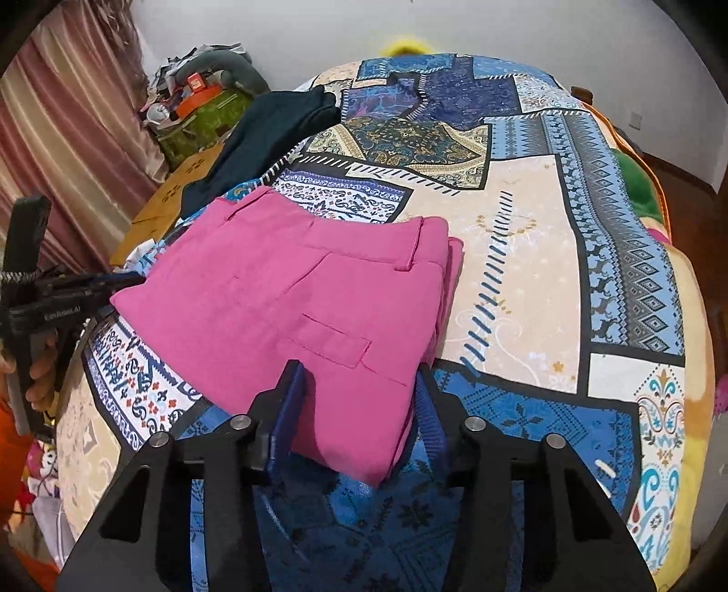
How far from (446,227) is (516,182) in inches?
6.74

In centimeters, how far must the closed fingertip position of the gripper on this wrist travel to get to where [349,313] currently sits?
3.4

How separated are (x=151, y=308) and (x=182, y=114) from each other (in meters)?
1.670

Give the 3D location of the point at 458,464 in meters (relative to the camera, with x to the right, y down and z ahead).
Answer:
(0.027, 0.043, 0.062)

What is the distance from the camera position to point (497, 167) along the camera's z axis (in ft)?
0.962

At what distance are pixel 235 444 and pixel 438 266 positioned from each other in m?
0.133

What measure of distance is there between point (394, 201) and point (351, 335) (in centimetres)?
20.0

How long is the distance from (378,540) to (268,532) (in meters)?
0.042

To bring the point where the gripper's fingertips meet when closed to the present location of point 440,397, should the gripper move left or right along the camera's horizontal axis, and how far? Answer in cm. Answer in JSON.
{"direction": "right", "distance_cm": 2.8}

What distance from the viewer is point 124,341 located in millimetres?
142

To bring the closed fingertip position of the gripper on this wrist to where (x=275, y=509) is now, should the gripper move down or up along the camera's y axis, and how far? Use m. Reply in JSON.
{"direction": "down", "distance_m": 0.043}

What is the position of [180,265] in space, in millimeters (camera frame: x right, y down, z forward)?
(-132, -28, 182)

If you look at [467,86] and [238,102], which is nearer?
[467,86]

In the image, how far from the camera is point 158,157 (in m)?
1.383

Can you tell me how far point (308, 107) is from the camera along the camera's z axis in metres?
0.411

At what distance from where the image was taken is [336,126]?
0.360 meters

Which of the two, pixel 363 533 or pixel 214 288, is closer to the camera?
pixel 363 533

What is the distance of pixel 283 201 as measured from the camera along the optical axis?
228mm

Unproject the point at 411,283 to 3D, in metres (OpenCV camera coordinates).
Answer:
(0.030, -0.010, 0.150)

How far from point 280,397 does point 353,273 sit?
9.2cm

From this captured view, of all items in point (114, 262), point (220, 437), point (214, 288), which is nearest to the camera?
point (220, 437)

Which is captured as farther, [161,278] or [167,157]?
[167,157]

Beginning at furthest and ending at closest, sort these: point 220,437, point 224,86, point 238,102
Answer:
point 238,102, point 224,86, point 220,437

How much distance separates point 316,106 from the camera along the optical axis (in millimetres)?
410

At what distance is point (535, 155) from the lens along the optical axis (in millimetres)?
270

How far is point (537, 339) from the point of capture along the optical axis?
137 millimetres

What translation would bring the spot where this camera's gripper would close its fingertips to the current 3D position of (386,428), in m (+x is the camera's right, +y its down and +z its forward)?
(0.011, 0.013, -0.027)
